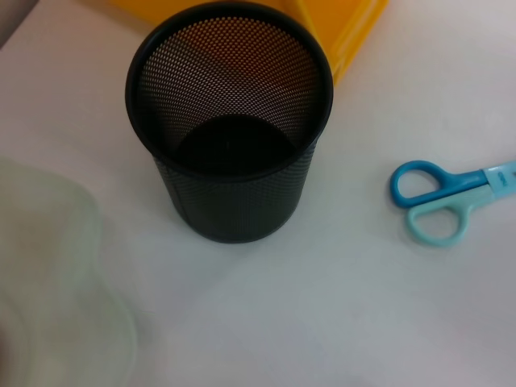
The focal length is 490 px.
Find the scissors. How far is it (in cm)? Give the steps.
Location: (466, 191)
Opposite edges: (453, 174), (453, 244)
Size in pixels = 244 - 174 = 70 px
Real size: about 4.1 cm
Distance from the camera = focal length * real size / size in pixels = 490 * 4.1 / 70 = 28.7 cm
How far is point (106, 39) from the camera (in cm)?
32.2
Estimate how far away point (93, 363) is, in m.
0.236
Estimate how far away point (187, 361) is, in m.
0.257
